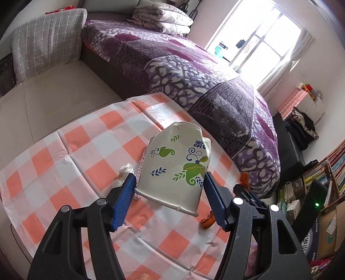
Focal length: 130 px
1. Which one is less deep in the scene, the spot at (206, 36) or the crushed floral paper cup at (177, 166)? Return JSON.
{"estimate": "crushed floral paper cup at (177, 166)"}
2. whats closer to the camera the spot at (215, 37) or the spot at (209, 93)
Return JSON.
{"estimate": "spot at (209, 93)"}
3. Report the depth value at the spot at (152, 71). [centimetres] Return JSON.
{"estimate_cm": 52.6}
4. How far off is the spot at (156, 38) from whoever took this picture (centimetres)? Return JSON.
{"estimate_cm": 83.1}
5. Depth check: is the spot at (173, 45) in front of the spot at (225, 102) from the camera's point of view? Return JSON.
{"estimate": false}
